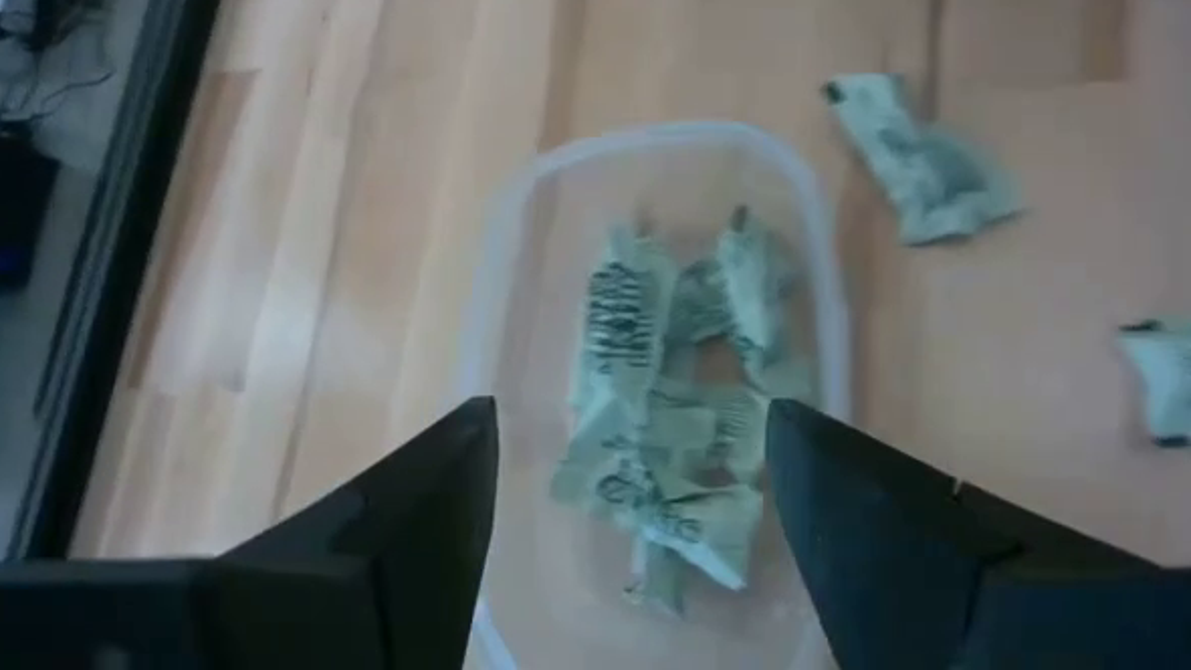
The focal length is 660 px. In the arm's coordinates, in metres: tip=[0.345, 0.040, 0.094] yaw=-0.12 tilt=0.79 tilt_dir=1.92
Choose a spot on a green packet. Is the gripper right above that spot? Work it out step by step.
Green packet: pixel (1167, 348)
Where the gripper would land: (725, 467)
Gap right in the image ≈ 0.099 m
Gap up in the image ≈ 0.022 m
Image right, in the arm's axes = (cos(yaw), sin(yaw)) = (cos(-0.12), sin(-0.12)) = (0.993, -0.120)
Image up, in the arm's axes = (-sin(yaw), cos(yaw)) = (0.120, 0.993)
Move = gap right · image right + gap up · image up = 0.099 · (0.993, -0.120) + 0.022 · (0.120, 0.993) = (0.101, 0.010) m
New position = tip + move = (0.345, 0.040) + (0.101, 0.010) = (0.446, 0.050) m
Distance to move = √(0.101² + 0.010²) = 0.101 m
Lined up (within 0.02 m)? 0.101 ≥ 0.02, so no
